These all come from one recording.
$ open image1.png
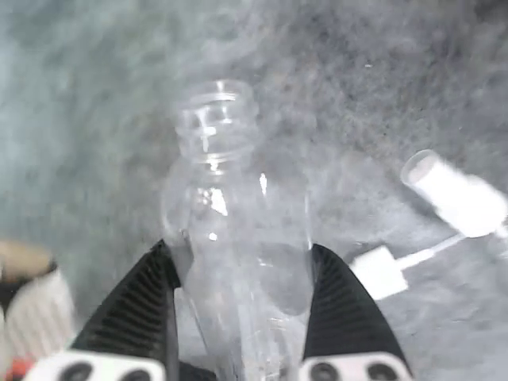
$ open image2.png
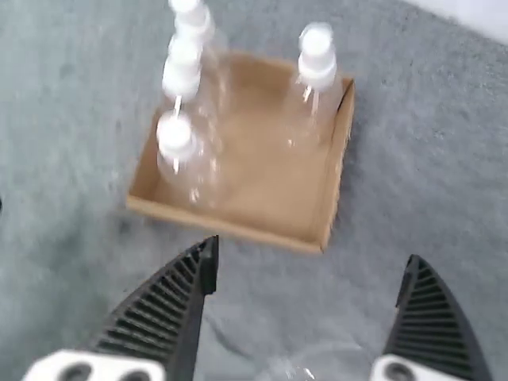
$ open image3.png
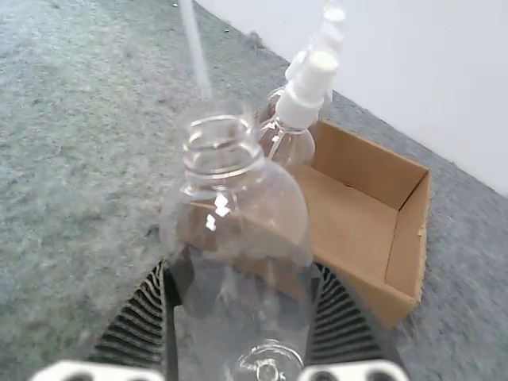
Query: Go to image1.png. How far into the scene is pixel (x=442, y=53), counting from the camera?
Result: 5.2 inches.
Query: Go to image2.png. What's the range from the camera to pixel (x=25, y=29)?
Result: 15.5 inches.
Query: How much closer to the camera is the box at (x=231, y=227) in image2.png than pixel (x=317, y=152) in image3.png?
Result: 3.1 inches.
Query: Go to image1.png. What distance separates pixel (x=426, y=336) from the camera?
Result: 8.2 inches.
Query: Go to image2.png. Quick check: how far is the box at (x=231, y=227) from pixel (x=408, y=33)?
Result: 11.7 inches.
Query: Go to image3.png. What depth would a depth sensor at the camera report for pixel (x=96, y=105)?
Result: 13.7 inches.
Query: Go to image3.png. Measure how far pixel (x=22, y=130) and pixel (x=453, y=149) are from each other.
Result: 18.2 inches.
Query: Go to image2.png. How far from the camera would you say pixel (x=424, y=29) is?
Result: 15.5 inches.
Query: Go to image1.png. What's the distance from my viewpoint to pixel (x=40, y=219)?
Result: 6.4 inches.
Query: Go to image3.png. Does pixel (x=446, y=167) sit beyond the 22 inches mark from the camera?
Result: No.
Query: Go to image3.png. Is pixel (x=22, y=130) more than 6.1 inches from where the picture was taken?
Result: Yes.
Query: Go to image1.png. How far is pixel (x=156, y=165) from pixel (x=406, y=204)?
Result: 4.5 inches.
